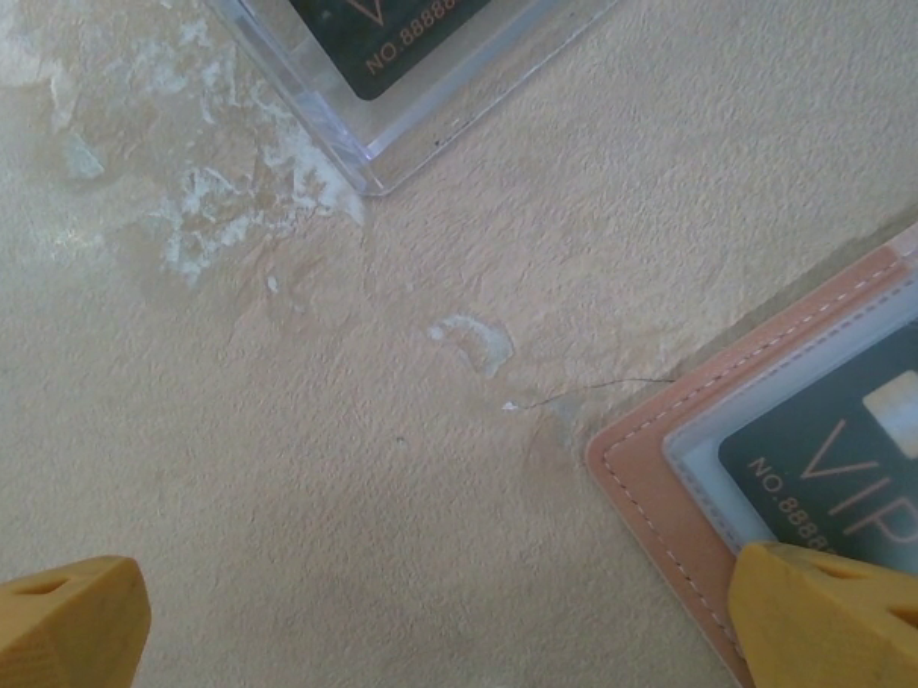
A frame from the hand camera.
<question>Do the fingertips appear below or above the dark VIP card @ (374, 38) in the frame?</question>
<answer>In the frame, the fingertips are below the dark VIP card @ (374, 38).</answer>
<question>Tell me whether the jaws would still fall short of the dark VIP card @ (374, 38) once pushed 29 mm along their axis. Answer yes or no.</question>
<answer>yes</answer>
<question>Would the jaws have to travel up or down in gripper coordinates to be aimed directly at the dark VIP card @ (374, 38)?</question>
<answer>Shift up.</answer>
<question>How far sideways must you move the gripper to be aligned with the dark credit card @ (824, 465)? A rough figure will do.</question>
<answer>Around 6 cm to the right.</answer>
